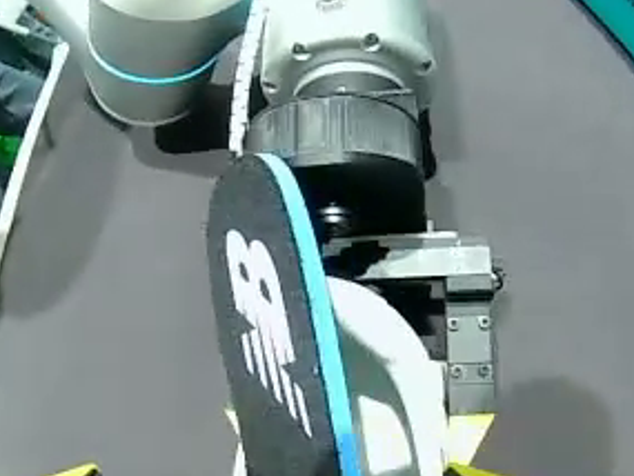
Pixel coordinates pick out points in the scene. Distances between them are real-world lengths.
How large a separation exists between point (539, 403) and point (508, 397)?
0.058 feet

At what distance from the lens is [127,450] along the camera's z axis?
0.864 feet

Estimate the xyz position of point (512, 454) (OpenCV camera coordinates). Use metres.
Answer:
(0.102, 0.105, 0.206)

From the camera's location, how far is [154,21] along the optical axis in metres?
0.238

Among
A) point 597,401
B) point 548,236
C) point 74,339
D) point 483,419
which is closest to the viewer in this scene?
point 483,419

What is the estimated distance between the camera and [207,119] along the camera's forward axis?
1.325ft

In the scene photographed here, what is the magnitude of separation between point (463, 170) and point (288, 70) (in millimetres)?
139

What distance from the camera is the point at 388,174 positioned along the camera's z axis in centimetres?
15.6

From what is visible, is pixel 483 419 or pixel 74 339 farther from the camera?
pixel 74 339

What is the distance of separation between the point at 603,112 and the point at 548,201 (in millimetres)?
102

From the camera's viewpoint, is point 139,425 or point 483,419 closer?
point 483,419

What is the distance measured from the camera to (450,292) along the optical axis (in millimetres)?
194

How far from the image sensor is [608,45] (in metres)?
0.331

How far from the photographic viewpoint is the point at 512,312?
9.64 inches

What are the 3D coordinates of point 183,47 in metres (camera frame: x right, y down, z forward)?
(-0.080, -0.121, 0.271)

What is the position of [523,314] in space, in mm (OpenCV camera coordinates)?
(116, 39, 242)

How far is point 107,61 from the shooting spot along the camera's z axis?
282mm

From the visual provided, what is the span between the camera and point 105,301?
0.331 m

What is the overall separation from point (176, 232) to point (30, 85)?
913 millimetres

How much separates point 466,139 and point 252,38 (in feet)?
0.522

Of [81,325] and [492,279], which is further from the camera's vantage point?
[81,325]

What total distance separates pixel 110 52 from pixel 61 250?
197 mm

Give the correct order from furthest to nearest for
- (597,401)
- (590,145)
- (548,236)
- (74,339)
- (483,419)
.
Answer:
(74,339) > (590,145) > (548,236) > (597,401) > (483,419)
